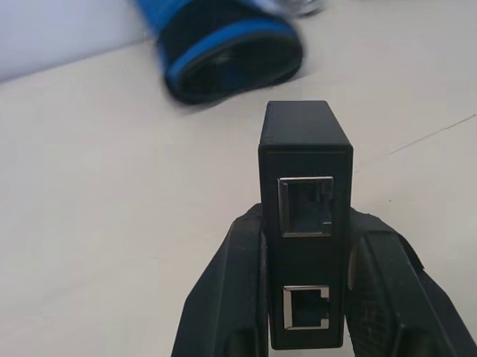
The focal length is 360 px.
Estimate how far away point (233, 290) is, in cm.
6.3
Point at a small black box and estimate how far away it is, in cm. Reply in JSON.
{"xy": [306, 151], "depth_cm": 7.1}
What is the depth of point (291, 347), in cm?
8.8
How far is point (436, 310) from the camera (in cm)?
6.1
